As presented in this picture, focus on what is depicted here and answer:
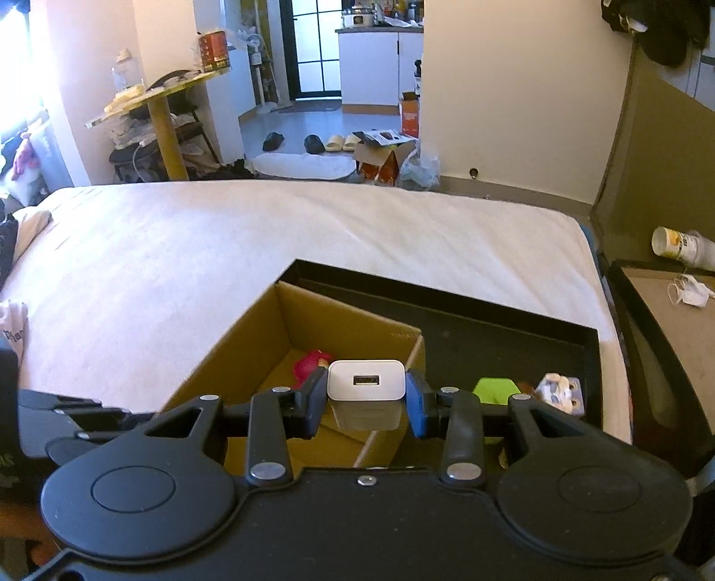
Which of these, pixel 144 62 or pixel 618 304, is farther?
pixel 144 62

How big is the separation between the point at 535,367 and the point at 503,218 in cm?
29.4

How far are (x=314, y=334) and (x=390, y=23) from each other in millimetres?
2584

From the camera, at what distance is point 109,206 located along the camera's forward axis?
2.285 ft

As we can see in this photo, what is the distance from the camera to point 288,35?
2394mm

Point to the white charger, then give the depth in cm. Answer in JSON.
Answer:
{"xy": [366, 384], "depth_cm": 12.4}

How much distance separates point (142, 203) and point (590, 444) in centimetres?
91.1

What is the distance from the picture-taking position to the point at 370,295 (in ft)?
1.38

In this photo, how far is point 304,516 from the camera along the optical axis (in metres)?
0.04

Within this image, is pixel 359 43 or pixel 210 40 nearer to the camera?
pixel 210 40

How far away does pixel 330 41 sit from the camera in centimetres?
239.1

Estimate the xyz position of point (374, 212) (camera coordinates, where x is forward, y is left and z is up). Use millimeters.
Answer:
(560, -11, 142)

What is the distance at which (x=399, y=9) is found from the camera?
6.308 ft

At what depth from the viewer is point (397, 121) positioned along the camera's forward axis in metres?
2.21

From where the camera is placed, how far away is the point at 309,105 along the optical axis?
2.73m

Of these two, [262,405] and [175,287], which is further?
[175,287]

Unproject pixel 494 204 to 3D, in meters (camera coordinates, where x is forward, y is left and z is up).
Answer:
(0.562, -0.232, 0.165)

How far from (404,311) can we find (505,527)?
363mm
